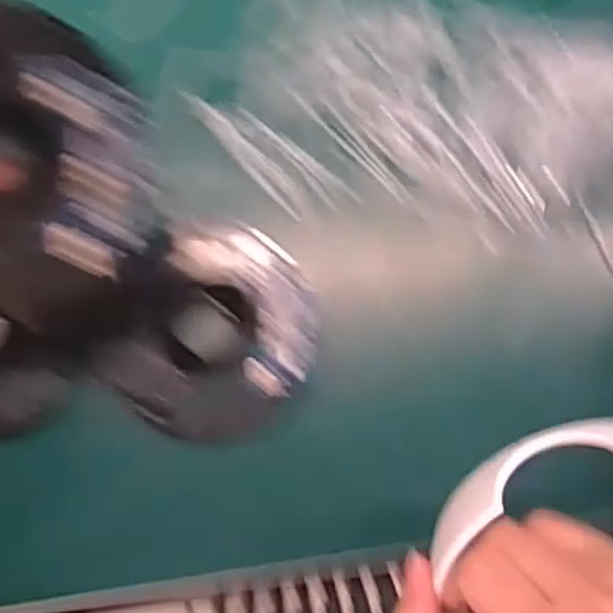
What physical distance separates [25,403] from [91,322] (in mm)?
47

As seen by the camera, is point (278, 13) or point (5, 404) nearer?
point (5, 404)

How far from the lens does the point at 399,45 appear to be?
1.351 ft

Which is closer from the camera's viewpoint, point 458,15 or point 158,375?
point 158,375

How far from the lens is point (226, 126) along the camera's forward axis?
40.0 centimetres

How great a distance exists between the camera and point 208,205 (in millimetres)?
397

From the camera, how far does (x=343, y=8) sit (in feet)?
1.352

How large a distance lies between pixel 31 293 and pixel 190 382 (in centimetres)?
8.3

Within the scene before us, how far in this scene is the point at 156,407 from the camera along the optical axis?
1.214 ft

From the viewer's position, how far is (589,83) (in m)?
0.413

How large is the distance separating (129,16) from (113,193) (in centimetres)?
16.9

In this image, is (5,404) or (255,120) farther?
(255,120)

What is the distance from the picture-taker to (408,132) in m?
0.407

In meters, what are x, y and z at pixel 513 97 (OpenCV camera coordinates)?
(0.109, -0.109, 0.413)

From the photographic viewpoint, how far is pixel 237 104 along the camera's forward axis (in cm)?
40.2

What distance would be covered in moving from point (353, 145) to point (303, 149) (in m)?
0.025

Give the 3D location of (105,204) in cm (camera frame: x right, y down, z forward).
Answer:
(-6.8, -3.5, 27.0)

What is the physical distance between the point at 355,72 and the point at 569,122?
11.5 centimetres

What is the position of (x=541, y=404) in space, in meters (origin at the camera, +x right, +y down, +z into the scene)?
(0.117, 0.049, 0.380)

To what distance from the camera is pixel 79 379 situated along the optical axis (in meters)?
0.366

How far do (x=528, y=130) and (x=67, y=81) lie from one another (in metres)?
0.250
